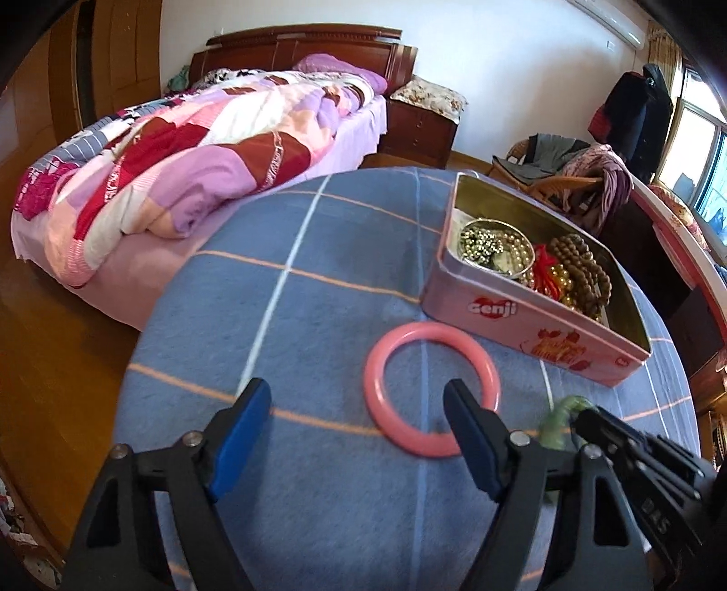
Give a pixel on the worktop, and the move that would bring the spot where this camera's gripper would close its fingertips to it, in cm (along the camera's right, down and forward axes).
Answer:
(318, 282), offset (-2.2, -5.2, 3.8)

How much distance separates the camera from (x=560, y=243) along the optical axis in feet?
0.67

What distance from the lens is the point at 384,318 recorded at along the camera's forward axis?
0.532 feet

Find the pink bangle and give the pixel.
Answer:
(432,388)

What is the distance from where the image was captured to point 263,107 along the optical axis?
576 millimetres

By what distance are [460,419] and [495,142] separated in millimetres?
2511

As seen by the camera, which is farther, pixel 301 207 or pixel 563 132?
pixel 563 132

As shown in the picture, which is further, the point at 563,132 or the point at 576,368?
the point at 563,132

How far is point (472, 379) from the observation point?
145mm

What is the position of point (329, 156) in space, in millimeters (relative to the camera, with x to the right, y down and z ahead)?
(-80, -486, 786)

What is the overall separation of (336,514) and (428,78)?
2451mm

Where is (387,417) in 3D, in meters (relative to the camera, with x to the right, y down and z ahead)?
(0.015, 0.050, 0.122)

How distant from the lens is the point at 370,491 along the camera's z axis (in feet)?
0.34

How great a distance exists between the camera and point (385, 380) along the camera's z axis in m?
0.14

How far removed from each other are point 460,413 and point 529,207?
229mm

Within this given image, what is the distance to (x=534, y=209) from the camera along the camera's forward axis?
0.22 m

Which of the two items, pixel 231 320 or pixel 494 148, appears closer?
pixel 231 320

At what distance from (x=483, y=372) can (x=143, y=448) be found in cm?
18.1

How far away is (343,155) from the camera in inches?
36.65
